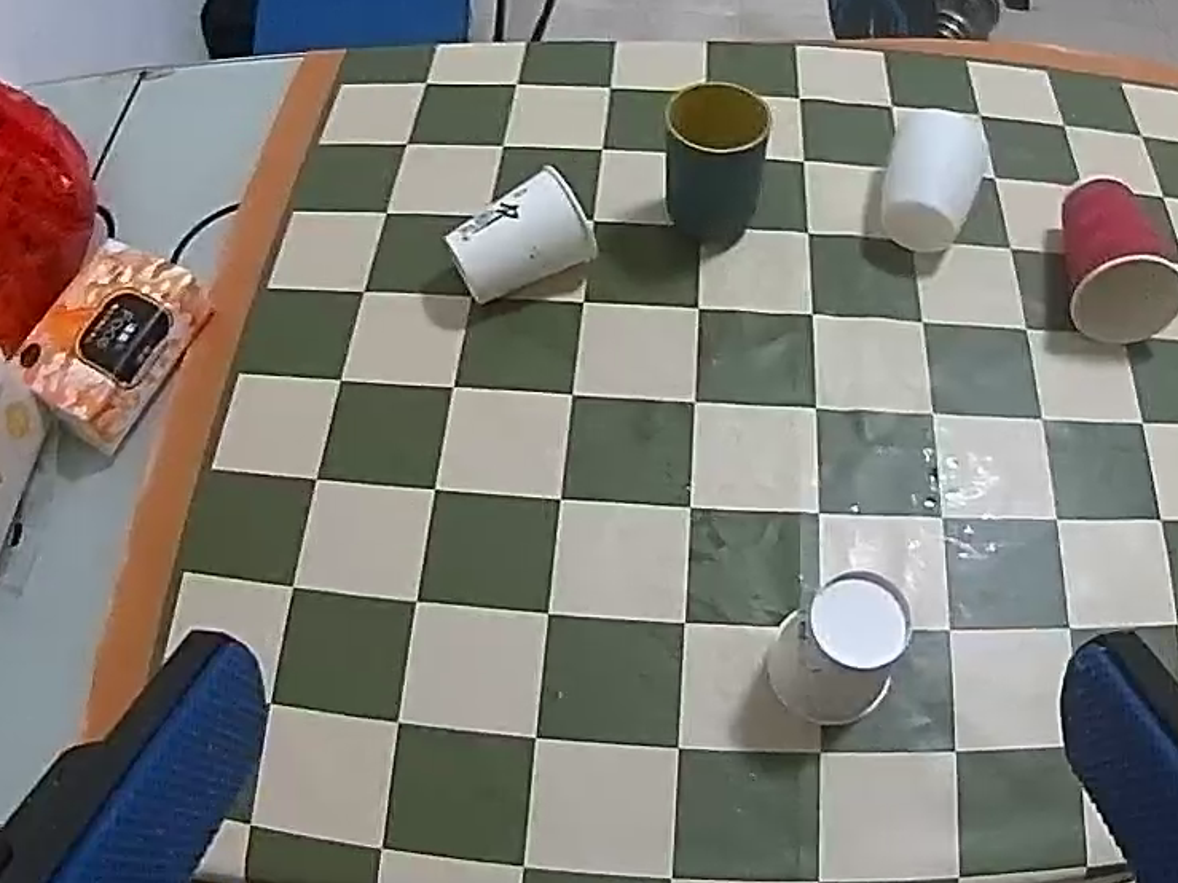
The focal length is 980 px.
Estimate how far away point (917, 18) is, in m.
1.842
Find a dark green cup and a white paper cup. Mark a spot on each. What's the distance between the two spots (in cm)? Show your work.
Dark green cup: at (716, 164), depth ≈ 65.6 cm
White paper cup: at (520, 233), depth ≈ 66.4 cm
Gap in the image plane ≈ 14.2 cm
Depth gap = 66.4 - 65.6 = 0.8 cm
Straight-line distance = √(gap in the image plane² + depth gap²) = √(14.2² + 0.8²) = 14.2 cm
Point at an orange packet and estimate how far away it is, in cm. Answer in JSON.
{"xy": [118, 348], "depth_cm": 61.1}
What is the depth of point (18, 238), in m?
0.637
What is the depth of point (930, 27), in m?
1.832
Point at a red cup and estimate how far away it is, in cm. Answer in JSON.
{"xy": [1118, 260], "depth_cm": 63.2}
